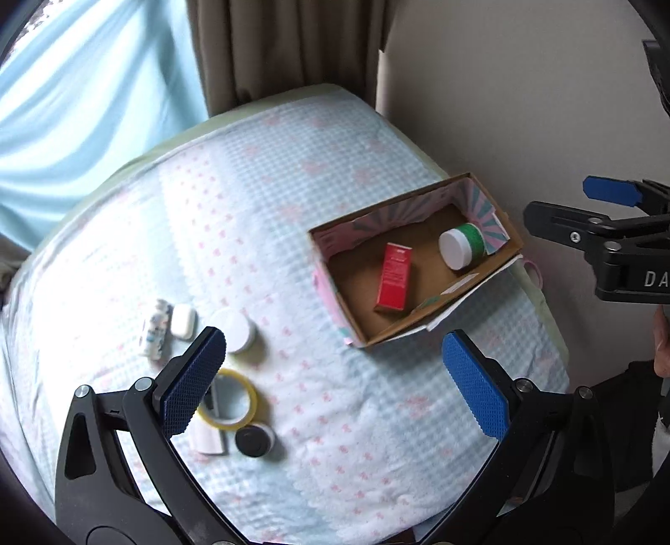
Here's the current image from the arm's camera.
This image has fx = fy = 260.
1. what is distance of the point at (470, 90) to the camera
0.493 m
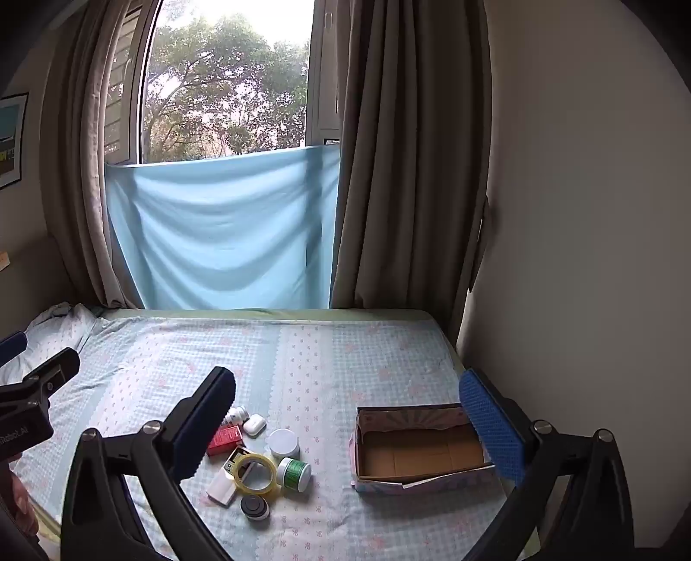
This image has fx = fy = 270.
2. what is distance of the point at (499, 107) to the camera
0.644 m
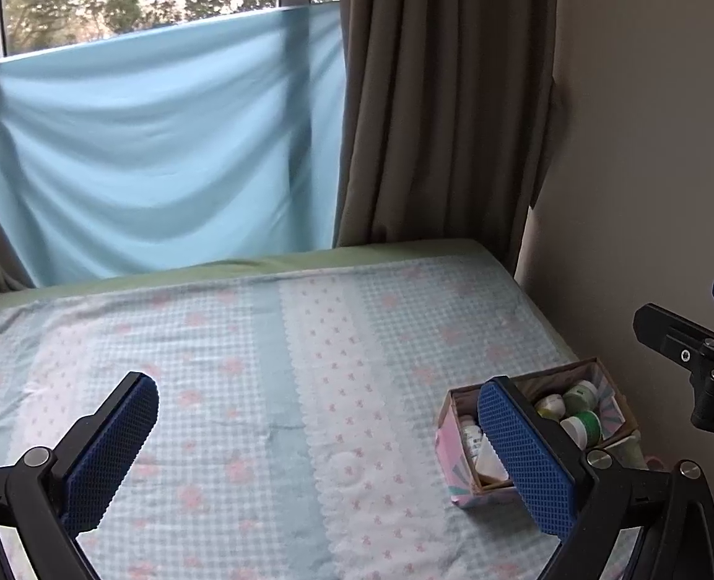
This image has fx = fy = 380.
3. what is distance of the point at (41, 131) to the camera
0.744 m
